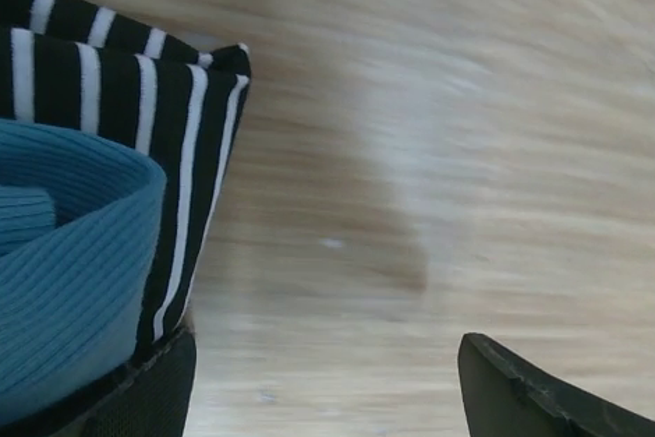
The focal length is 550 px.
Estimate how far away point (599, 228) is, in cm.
16.9
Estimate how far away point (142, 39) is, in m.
0.107
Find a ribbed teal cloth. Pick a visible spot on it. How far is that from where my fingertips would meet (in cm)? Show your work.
Where the fingertips would meet: at (330, 338), depth ≈ 14.9 cm
Ribbed teal cloth: at (27, 222), depth ≈ 9.7 cm
Ahead = object depth − fingertip depth = 9.7 − 14.9 = -5.2 cm
Right of the fingertips ≈ -5.3 cm
Down from the fingertips ≈ -2.7 cm
Distance = √(ahead² + right² + down²) = √((-5.2)² + (-5.3)² + (-2.7)²) = 7.9 cm
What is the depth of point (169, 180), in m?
0.111
